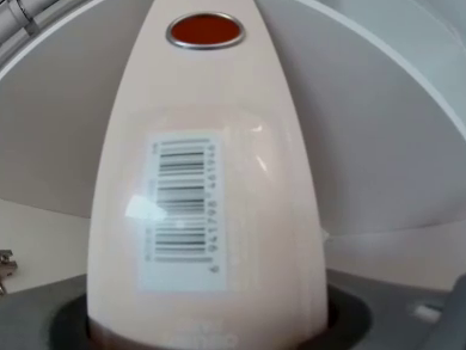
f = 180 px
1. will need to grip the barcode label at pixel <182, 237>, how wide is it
Roughly 1.2 in.
